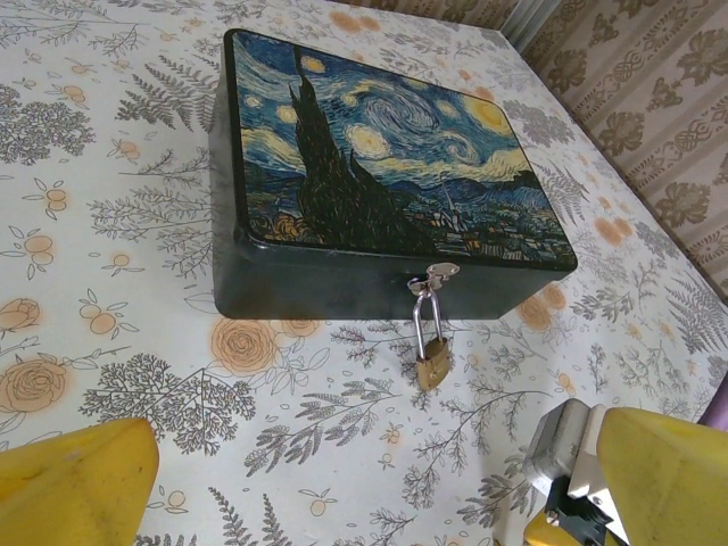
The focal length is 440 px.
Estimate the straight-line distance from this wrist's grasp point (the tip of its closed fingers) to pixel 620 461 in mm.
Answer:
48

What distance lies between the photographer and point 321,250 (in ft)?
0.744

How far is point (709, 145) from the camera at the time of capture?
0.597m

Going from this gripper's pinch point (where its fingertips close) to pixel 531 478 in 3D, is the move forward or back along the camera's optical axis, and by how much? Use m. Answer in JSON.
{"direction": "forward", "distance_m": 0.097}

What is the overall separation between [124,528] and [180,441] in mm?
160

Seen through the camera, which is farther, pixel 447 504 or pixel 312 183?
pixel 447 504

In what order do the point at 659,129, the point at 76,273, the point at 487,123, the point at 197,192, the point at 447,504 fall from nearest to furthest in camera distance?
the point at 76,273, the point at 447,504, the point at 197,192, the point at 487,123, the point at 659,129

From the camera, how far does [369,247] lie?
0.790 ft

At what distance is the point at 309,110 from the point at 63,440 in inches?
9.53

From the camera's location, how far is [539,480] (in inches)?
7.32

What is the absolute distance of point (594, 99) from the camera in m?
0.704

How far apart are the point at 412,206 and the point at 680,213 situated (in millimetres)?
566

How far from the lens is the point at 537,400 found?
1.147 feet

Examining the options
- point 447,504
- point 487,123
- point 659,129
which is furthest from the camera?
point 659,129

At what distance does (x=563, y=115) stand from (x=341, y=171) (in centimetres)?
54.5

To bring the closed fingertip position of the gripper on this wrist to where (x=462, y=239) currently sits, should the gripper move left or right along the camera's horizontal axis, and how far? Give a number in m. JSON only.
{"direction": "right", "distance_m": 0.057}

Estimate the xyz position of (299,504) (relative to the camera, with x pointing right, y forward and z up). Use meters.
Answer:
(-0.037, 0.239, -0.125)

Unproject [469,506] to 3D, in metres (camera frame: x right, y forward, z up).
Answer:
(0.064, 0.279, -0.148)

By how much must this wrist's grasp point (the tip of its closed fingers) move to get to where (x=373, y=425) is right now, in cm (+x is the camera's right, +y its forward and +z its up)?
(0.2, 18.7, -6.2)

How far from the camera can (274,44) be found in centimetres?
30.2

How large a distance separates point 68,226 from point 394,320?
22.0cm

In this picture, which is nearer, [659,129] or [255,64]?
[255,64]

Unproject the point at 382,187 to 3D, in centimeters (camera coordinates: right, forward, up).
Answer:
(0.9, 27.3, 5.3)

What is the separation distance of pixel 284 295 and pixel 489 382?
17.6cm

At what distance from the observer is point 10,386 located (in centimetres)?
21.2

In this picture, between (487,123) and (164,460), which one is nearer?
(164,460)

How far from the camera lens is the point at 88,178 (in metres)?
0.285
